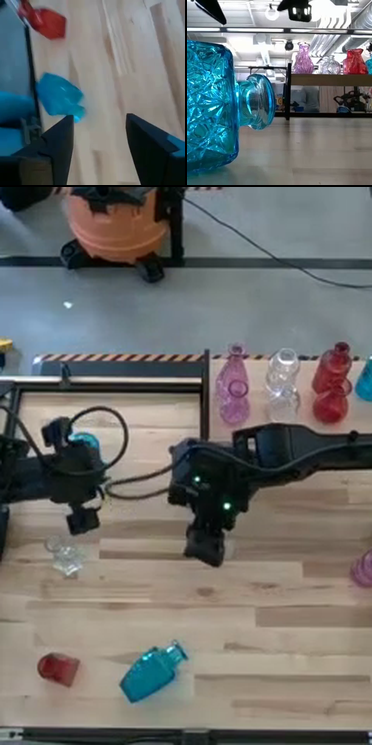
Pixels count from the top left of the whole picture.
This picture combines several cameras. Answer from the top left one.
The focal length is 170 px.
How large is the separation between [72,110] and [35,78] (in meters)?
0.17

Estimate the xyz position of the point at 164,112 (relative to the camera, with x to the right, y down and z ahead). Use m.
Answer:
(0.129, 0.036, 0.303)

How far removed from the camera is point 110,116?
35.0cm

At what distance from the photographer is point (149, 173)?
7.5 cm

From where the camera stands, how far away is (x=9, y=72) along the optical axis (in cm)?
173.5

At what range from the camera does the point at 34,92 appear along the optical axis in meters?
0.46

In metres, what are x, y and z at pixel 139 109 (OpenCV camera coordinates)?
(0.089, 0.032, 0.324)

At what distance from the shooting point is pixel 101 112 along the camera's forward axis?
361 millimetres

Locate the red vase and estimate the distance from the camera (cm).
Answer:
[47, 23], 36.9 cm

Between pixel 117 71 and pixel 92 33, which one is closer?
pixel 117 71

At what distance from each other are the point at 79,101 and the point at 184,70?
214mm

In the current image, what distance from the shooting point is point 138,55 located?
1.076ft

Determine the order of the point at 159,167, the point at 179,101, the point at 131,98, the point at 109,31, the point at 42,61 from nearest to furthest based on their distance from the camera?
1. the point at 159,167
2. the point at 179,101
3. the point at 131,98
4. the point at 109,31
5. the point at 42,61

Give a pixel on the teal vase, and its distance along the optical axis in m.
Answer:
(60, 98), 0.351 m

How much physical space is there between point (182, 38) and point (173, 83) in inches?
3.17

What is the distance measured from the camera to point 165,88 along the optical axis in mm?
304

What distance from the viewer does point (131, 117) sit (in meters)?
0.10

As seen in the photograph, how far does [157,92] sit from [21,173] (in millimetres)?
305

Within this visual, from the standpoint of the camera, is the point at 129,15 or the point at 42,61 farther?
the point at 42,61
